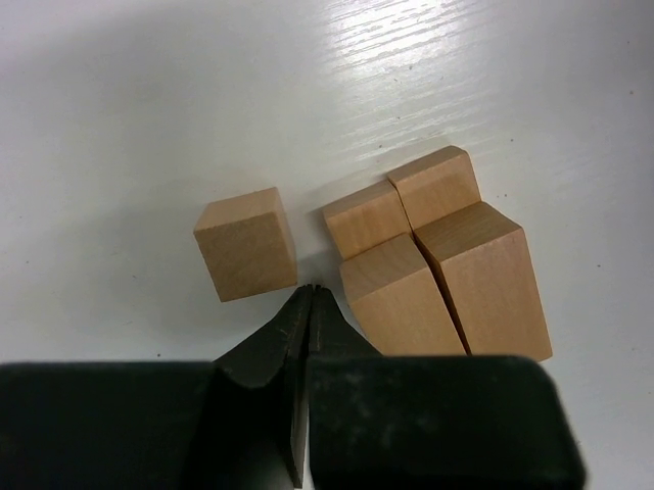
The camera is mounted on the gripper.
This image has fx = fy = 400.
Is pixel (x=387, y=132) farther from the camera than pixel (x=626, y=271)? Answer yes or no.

No

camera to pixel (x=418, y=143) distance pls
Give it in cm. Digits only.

13

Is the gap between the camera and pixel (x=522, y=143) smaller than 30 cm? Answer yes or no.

Yes

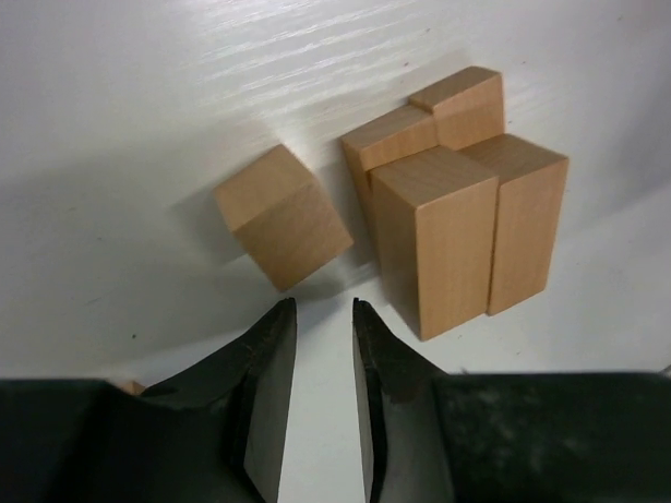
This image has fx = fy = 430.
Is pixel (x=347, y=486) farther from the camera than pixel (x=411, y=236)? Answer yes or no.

Yes

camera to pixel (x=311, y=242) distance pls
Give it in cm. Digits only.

11

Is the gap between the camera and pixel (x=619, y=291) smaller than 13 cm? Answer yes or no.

No

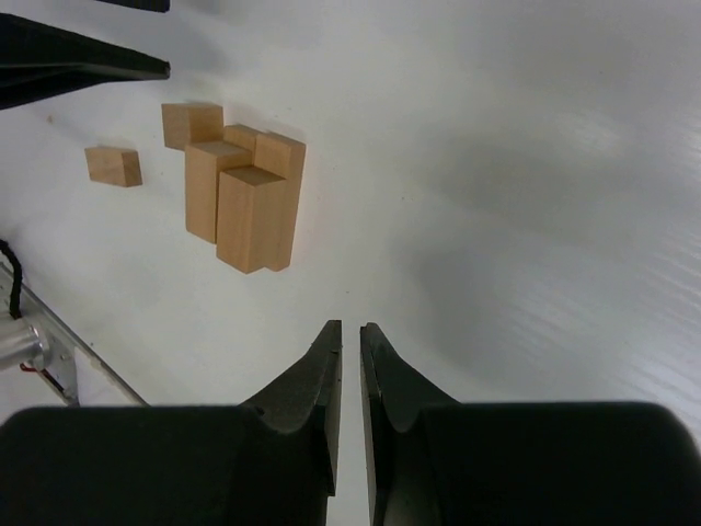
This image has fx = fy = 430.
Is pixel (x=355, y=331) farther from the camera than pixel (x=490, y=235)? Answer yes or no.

Yes

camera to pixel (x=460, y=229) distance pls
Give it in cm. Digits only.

20

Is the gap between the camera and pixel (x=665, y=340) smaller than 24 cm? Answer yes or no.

Yes

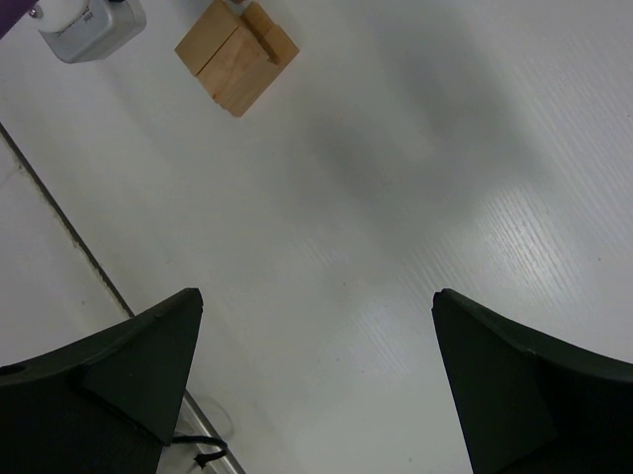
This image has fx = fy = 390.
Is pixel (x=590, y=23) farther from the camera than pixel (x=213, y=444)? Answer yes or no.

No

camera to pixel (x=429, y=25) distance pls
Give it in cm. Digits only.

27

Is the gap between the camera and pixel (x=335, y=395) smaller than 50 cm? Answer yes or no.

Yes

